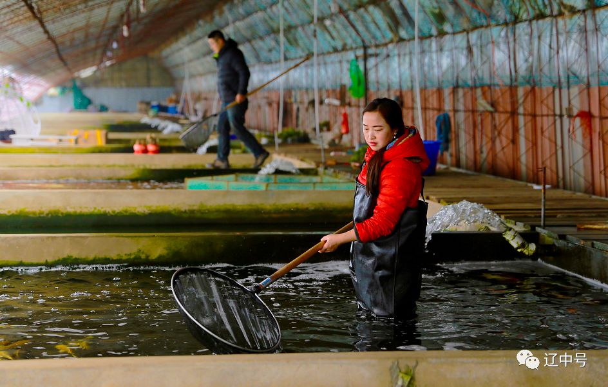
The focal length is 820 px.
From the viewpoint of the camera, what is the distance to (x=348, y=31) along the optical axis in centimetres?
1611

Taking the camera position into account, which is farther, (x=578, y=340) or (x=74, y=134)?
(x=74, y=134)

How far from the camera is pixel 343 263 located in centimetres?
618

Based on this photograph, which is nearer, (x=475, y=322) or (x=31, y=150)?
(x=475, y=322)

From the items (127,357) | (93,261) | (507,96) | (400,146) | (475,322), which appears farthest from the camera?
(507,96)

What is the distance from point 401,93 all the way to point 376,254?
33.4 ft

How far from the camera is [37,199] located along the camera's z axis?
817cm

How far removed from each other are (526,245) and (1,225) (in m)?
5.24

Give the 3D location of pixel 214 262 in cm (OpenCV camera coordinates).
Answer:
(-68, 52, 620)

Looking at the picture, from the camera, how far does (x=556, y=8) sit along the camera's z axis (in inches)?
332

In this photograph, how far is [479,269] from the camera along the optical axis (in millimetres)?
5949

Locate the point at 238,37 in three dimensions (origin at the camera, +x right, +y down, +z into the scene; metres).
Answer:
(-2.13, -5.07, 26.80)

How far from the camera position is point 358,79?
1387cm

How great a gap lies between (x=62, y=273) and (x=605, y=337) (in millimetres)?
3779

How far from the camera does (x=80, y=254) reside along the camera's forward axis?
20.1 feet

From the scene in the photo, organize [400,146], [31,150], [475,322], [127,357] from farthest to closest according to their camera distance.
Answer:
[31,150]
[475,322]
[400,146]
[127,357]

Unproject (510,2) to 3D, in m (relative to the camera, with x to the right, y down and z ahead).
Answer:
(2.35, -2.18, 9.40)

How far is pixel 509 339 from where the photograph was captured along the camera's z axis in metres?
4.17

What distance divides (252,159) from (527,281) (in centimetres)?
741

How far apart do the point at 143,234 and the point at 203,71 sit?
31767 millimetres

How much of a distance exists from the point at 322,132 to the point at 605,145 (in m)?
8.72

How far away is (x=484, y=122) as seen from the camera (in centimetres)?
1053

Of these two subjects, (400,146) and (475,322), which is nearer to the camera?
(400,146)
